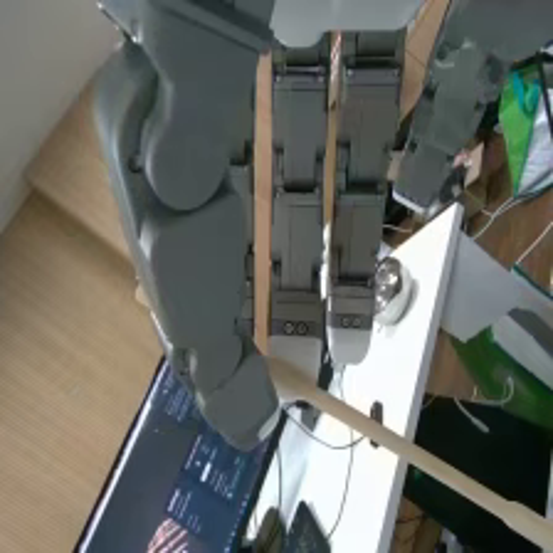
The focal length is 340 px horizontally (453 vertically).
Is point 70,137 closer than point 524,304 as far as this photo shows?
No

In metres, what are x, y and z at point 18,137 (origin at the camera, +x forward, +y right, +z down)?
(2.288, -1.783, -0.711)

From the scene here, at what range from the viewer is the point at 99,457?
2.310 metres

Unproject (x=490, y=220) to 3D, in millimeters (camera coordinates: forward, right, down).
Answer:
(1782, 1115, -217)

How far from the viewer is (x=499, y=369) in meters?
1.008

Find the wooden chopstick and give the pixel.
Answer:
(420,457)

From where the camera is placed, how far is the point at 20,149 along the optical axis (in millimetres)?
2351

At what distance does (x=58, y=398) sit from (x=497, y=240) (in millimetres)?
2817

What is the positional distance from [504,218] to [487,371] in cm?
87.8

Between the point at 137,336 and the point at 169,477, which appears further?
the point at 137,336

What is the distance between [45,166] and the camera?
8.056ft

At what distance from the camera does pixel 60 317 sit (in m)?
2.429

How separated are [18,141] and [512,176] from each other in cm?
301.0

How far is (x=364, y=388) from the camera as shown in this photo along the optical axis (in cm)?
71.7

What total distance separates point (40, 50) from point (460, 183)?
2646 millimetres

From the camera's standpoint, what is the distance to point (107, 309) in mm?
2492

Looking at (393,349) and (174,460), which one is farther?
(174,460)

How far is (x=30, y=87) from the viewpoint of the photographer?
2200mm
